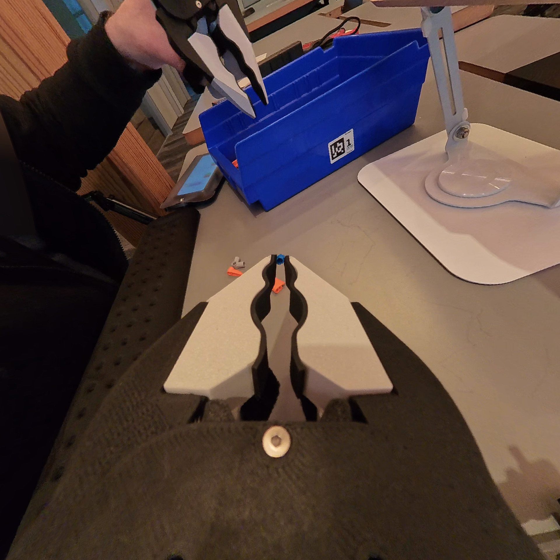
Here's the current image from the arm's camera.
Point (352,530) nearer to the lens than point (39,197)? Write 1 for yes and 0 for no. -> 1
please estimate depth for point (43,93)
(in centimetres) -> 32.7
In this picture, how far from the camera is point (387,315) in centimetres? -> 19.9
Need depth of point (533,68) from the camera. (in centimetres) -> 34.2
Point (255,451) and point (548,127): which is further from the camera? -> point (548,127)
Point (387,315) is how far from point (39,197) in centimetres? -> 40.0
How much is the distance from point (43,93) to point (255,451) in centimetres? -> 51.9
